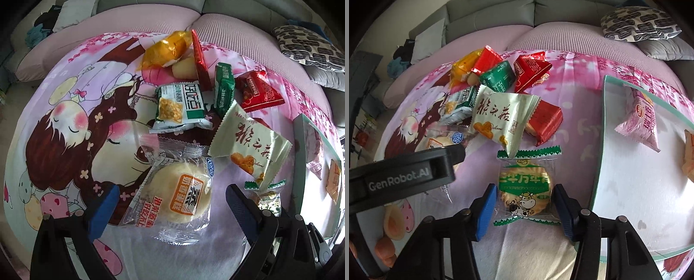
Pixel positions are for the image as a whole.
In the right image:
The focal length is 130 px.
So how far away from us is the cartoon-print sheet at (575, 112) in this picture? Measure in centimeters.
16.2 centimetres
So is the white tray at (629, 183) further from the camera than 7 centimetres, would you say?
yep
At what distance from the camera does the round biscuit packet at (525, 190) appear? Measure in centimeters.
10.8 centimetres
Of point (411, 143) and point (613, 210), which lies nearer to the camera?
point (613, 210)
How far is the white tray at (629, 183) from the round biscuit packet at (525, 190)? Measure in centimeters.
11.7 centimetres
